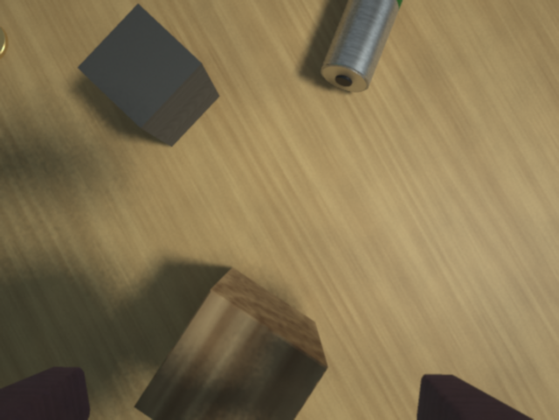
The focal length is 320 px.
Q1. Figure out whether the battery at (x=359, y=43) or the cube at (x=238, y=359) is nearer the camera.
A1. cube

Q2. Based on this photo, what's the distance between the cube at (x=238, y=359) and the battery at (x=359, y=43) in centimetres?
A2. 11.9

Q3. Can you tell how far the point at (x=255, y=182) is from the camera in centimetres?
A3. 14.3

